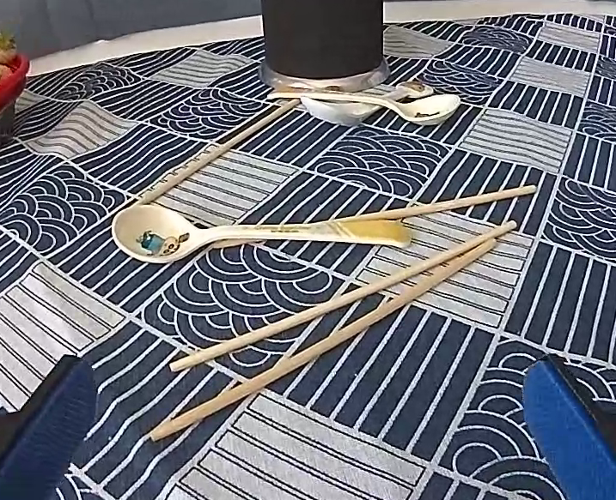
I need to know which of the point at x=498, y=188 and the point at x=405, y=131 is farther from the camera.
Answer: the point at x=405, y=131
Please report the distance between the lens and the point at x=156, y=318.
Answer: around 23.8 centimeters
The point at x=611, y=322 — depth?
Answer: around 22.1 centimeters
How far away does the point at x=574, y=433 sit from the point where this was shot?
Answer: around 8.8 centimeters
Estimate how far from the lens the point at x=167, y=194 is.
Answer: around 31.7 centimeters
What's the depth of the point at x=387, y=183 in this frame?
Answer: around 31.4 centimeters
